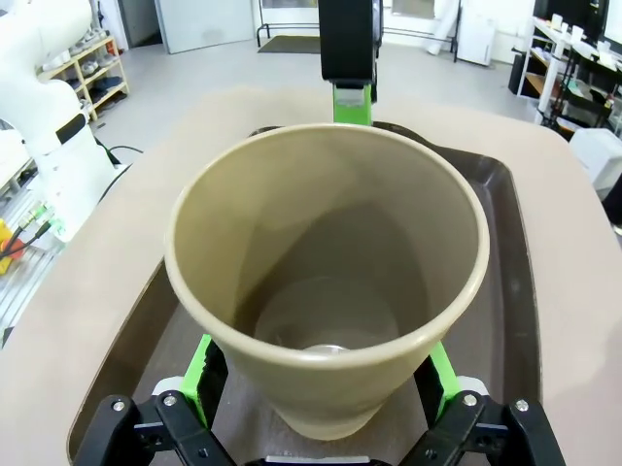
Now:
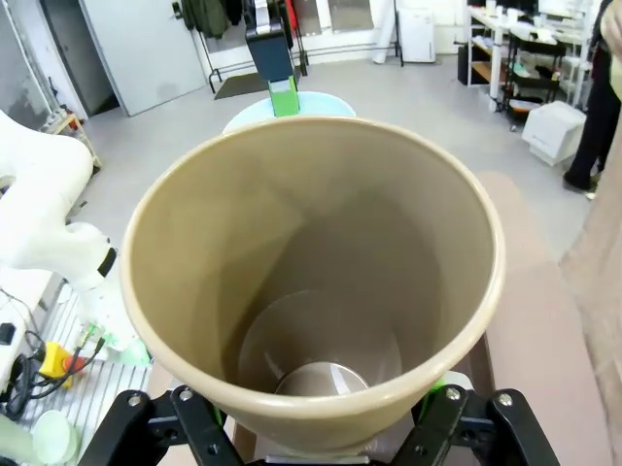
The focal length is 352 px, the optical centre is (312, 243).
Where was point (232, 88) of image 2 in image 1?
[278, 45]
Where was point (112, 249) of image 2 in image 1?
[81, 116]
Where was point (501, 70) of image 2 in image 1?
[555, 85]
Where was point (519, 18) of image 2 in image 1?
[582, 40]
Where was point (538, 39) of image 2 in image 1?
[599, 61]
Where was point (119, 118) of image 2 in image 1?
[158, 54]
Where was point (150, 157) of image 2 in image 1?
[179, 93]
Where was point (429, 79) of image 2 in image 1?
[479, 80]
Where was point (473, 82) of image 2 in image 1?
[523, 93]
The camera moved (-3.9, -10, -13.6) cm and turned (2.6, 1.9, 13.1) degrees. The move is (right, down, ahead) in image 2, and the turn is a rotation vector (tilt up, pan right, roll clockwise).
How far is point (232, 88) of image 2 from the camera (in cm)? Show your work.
In image 1: (278, 45)
Lens distortion: too large to triangulate
Depth: about 349.4 cm
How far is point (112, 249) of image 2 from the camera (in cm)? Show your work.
In image 1: (81, 116)
Lens distortion: too large to triangulate
Depth: about 56.3 cm
